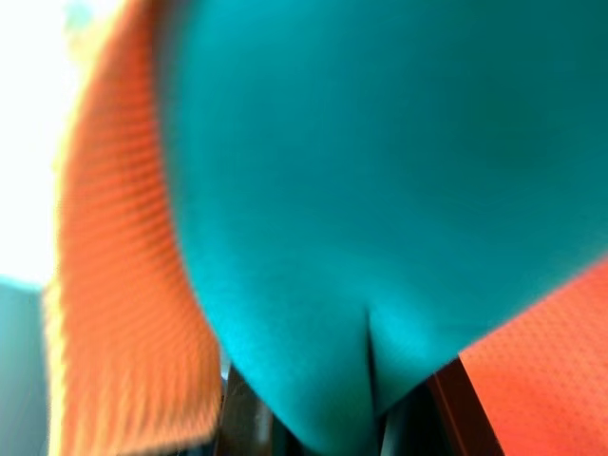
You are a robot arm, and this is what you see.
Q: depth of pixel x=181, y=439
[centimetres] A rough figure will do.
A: 6 centimetres.
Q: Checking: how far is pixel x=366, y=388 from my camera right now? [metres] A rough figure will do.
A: 0.06 metres.
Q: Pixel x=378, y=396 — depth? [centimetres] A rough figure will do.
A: 6 centimetres.
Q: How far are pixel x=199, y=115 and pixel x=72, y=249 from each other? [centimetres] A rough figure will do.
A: 4 centimetres.
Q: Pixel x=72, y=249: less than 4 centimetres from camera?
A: No.
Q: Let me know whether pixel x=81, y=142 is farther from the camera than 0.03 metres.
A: Yes.
